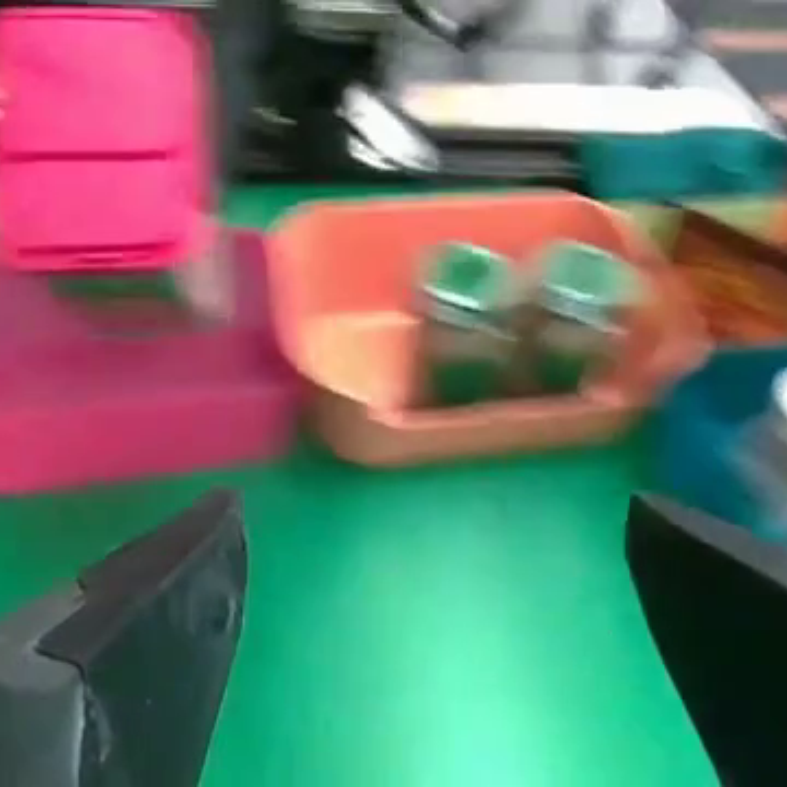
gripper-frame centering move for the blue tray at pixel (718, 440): Right: 151 millimeters and down: 80 millimeters
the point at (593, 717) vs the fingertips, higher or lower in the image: Lower
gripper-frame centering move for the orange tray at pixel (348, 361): Left: 28 millimeters and down: 76 millimeters
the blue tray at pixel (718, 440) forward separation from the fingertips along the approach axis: 210 millimeters
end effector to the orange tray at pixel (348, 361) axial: 321 millimeters
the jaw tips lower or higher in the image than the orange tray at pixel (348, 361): Lower
